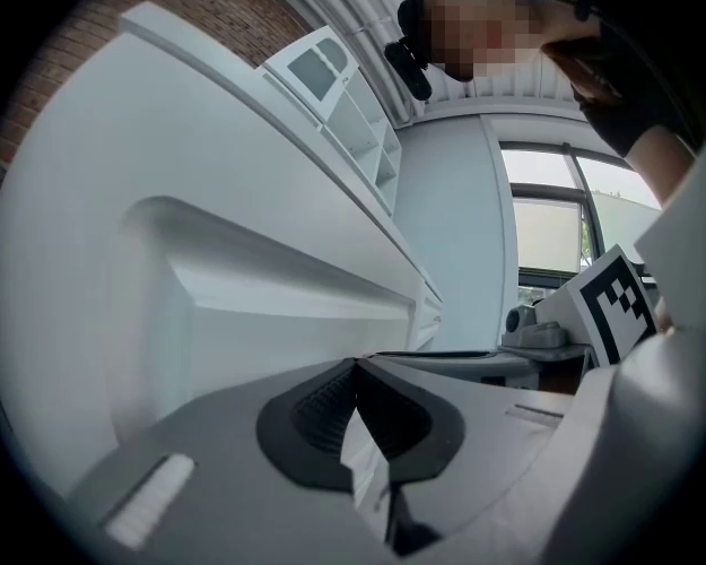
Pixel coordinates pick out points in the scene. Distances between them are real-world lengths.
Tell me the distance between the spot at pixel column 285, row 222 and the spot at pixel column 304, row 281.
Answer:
around 0.039 m
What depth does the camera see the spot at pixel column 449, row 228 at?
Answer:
around 1.146 m
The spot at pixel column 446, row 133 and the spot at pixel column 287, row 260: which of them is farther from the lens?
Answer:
the spot at pixel column 446, row 133
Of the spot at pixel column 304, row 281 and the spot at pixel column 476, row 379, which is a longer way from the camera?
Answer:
the spot at pixel column 304, row 281
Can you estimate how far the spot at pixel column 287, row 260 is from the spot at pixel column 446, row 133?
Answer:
around 2.208 m
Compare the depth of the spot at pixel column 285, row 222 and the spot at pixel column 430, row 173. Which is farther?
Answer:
the spot at pixel column 430, row 173
